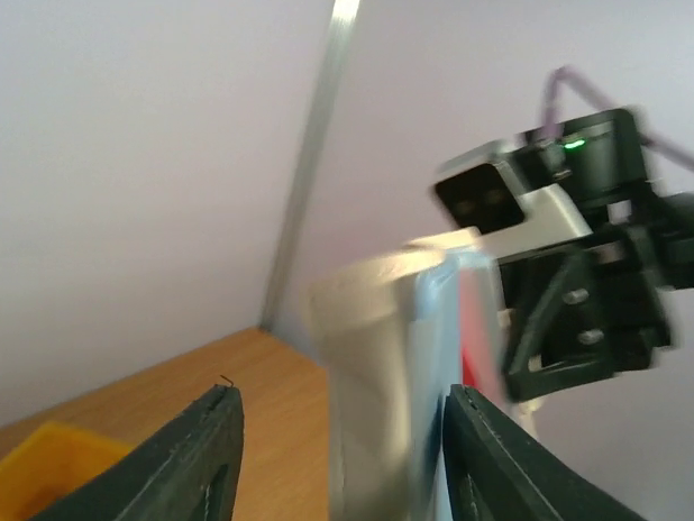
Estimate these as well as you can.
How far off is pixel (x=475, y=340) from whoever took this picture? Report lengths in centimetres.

17.3 cm

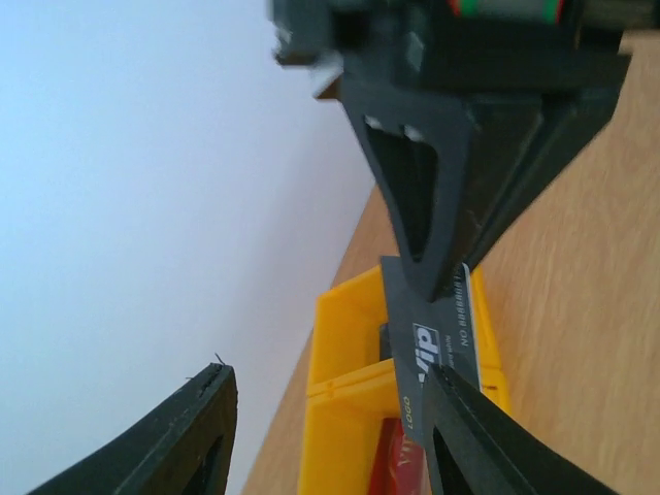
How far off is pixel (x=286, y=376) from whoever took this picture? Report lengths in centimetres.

56.0 cm

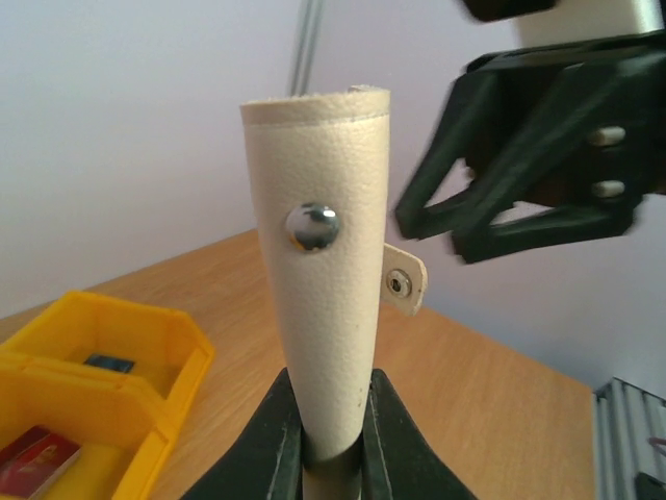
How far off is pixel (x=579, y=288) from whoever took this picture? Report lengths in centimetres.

67.2 cm

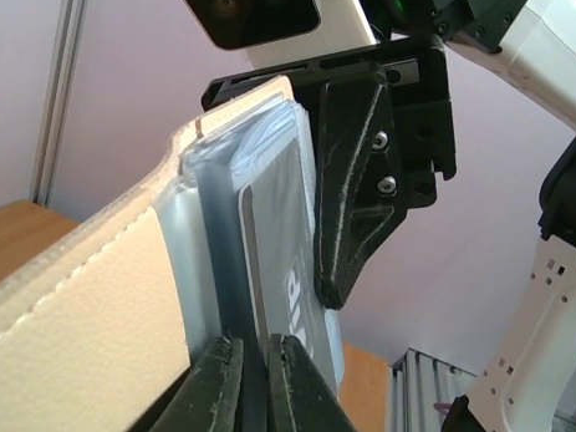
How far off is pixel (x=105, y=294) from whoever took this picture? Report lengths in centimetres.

6.3 cm

